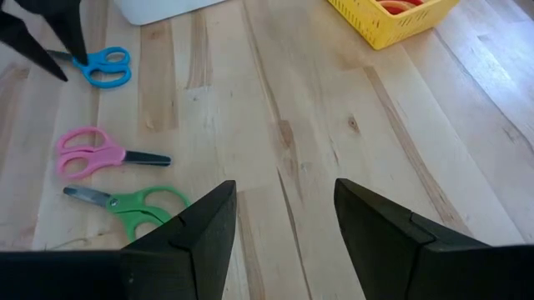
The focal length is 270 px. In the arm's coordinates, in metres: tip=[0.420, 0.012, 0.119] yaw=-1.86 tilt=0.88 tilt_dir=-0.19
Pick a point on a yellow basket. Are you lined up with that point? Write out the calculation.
Yellow basket: pixel (385, 28)
Going straight down, the gripper lands at: (296, 247)
Offset right in the picture: about 0.103 m
Offset up in the picture: about 0.208 m
Picture right, in the arm's axes = (cos(yaw), sin(yaw)) = (cos(-1.86), sin(-1.86)) = (-0.285, -0.958)
Picture up, in the arm's axes = (-sin(yaw), cos(yaw)) = (0.958, -0.285)
Move = offset right * picture right + offset up * picture up = 0.103 * (-0.285, -0.958) + 0.208 * (0.958, -0.285) = (0.170, -0.158) m
Goal = tip + move = (0.420, 0.012) + (0.170, -0.158) = (0.590, -0.146) m
Length of the move = sqrt(0.170^2 + (-0.158)^2) = 0.232 m
Lined up (within 0.02 m)? 0.232 >= 0.02, so no
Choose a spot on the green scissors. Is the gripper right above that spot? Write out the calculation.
Green scissors: pixel (125, 204)
Going straight down, the gripper lands at: (296, 247)
Offset right in the picture: about -0.148 m
Offset up in the picture: about 0.034 m
Picture right, in the arm's axes = (cos(yaw), sin(yaw)) = (cos(-1.86), sin(-1.86)) = (-0.285, -0.958)
Picture up, in the arm's axes = (-sin(yaw), cos(yaw)) = (0.958, -0.285)
Move = offset right * picture right + offset up * picture up = -0.148 * (-0.285, -0.958) + 0.034 * (0.958, -0.285) = (0.075, 0.132) m
Goal = tip + move = (0.420, 0.012) + (0.075, 0.132) = (0.495, 0.144) m
Length of the move = sqrt(0.075^2 + 0.132^2) = 0.152 m
Lined up (within 0.02 m)? 0.152 >= 0.02, so no
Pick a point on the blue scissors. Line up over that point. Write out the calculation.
Blue scissors: pixel (101, 65)
Going straight down, the gripper lands at: (296, 247)
Offset right in the picture: about -0.217 m
Offset up in the picture: about 0.201 m
Picture right, in the arm's axes = (cos(yaw), sin(yaw)) = (cos(-1.86), sin(-1.86)) = (-0.285, -0.958)
Picture up, in the arm's axes = (-sin(yaw), cos(yaw)) = (0.958, -0.285)
Move = offset right * picture right + offset up * picture up = -0.217 * (-0.285, -0.958) + 0.201 * (0.958, -0.285) = (0.254, 0.151) m
Goal = tip + move = (0.420, 0.012) + (0.254, 0.151) = (0.674, 0.163) m
Length of the move = sqrt(0.254^2 + 0.151^2) = 0.295 m
Lined up to begin with (within 0.02 m)? 0.295 >= 0.02, so no
